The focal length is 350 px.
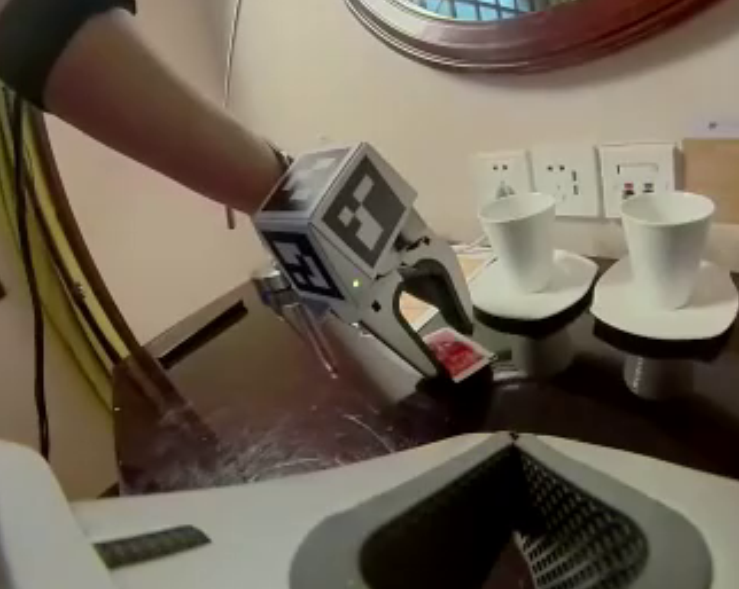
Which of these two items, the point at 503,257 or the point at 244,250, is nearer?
the point at 503,257

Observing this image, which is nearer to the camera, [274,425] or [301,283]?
[301,283]

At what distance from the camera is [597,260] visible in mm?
368

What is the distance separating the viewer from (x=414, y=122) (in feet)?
1.730

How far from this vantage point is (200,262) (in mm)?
1245

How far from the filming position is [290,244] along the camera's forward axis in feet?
0.774

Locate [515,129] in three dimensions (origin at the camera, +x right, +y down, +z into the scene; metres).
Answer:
(0.176, -0.216, 0.389)

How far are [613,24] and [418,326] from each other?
381 mm

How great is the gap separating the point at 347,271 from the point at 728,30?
1.290 ft

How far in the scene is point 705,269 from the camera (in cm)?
23.7

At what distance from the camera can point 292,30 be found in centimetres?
68.5

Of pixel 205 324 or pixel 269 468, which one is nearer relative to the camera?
pixel 269 468

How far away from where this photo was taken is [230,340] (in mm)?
547

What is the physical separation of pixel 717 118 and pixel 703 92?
3.0 cm

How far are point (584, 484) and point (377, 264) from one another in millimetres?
184

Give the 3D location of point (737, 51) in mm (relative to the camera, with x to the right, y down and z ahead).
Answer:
(307, -224, 144)

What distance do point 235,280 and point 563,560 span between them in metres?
1.359

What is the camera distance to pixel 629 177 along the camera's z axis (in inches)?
11.54

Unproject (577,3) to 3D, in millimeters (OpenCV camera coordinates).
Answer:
(182, -299, 234)

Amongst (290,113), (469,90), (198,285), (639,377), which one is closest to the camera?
(639,377)

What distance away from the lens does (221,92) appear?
3.688 feet

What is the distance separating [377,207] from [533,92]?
28.3cm

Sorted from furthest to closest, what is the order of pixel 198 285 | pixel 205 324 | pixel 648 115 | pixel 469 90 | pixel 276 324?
pixel 198 285 > pixel 205 324 > pixel 276 324 > pixel 469 90 > pixel 648 115
